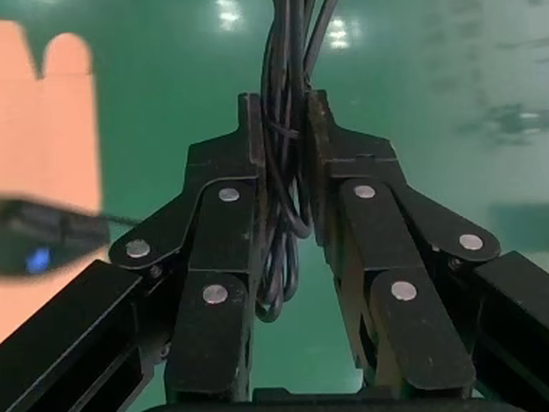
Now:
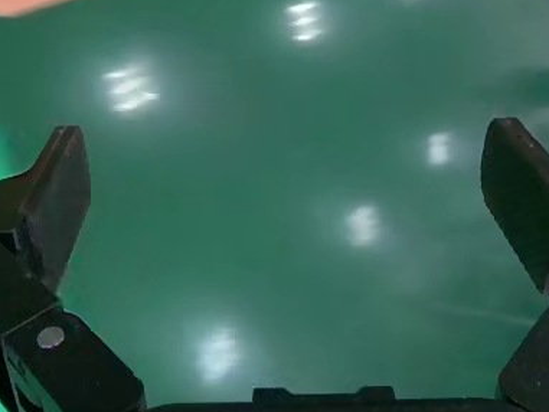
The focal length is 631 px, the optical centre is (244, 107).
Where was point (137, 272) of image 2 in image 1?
out of view
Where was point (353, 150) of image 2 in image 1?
out of view
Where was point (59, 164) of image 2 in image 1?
on the gripper
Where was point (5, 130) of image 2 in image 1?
out of view
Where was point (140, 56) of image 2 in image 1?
out of view
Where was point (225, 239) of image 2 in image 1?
out of view
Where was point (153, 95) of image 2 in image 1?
out of view
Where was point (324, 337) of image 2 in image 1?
out of view
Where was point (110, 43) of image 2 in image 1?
out of view
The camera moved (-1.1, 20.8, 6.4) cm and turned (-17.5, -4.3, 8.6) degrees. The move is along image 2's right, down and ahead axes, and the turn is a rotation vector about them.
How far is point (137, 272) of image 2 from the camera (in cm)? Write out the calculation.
Match in image 1: out of view, so can't triangulate
Estimated depth ≈ 55.2 cm
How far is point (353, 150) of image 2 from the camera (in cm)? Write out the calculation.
Match in image 1: out of view, so can't triangulate
Estimated depth ≈ 81.5 cm
